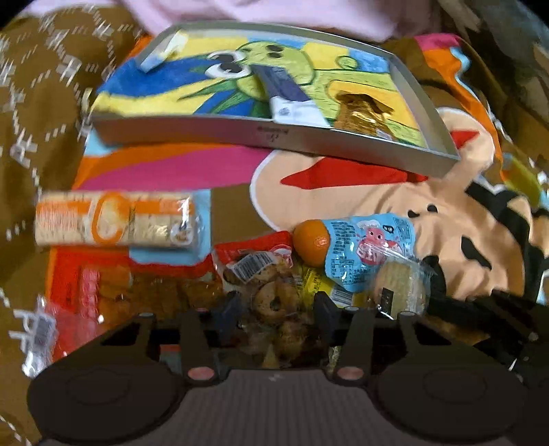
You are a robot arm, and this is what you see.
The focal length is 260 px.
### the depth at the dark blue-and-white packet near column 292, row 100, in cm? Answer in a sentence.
The distance from the camera to the dark blue-and-white packet near column 292, row 100 is 18.3 cm.

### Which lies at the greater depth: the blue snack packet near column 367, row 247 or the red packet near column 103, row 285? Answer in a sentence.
Seen from the camera, of the blue snack packet near column 367, row 247 and the red packet near column 103, row 285 the further one is the blue snack packet.

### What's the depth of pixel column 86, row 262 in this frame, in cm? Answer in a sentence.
Pixel column 86, row 262 lies at roughly 14.3 cm from the camera.

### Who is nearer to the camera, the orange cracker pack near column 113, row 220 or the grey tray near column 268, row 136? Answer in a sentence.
Between the grey tray near column 268, row 136 and the orange cracker pack near column 113, row 220, the nearer to the camera turns out to be the orange cracker pack.

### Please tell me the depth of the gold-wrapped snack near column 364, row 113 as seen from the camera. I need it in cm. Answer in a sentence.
The camera is separated from the gold-wrapped snack near column 364, row 113 by 21.7 cm.

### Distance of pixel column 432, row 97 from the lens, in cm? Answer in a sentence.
The estimated depth of pixel column 432, row 97 from the camera is 25.7 cm.

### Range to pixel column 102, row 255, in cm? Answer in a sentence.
The depth at pixel column 102, row 255 is 15.0 cm.

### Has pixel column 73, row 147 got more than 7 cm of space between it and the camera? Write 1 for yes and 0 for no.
1

